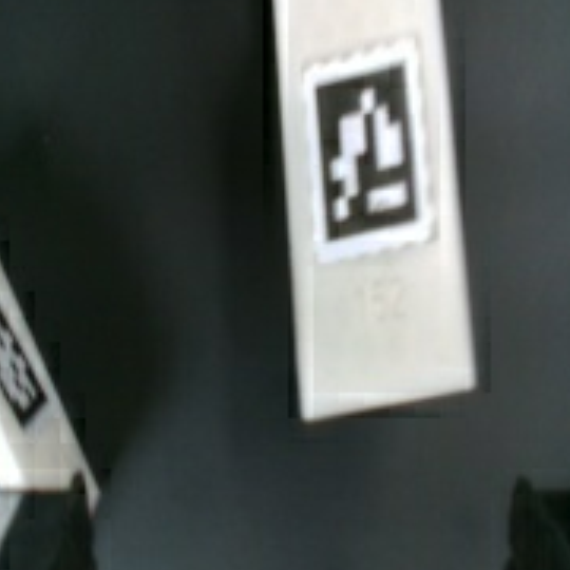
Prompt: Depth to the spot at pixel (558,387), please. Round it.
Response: 14 cm.

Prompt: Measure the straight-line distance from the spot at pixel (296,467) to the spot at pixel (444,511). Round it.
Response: 4 cm.

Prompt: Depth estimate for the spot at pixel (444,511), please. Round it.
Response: 14 cm.

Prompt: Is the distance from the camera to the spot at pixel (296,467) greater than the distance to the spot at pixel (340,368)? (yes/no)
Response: Yes.

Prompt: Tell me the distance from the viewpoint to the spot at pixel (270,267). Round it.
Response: 14 cm.

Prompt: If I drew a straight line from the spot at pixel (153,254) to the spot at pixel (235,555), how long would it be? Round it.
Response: 5 cm.

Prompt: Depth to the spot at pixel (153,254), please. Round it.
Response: 14 cm.

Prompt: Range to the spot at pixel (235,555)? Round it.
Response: 14 cm.

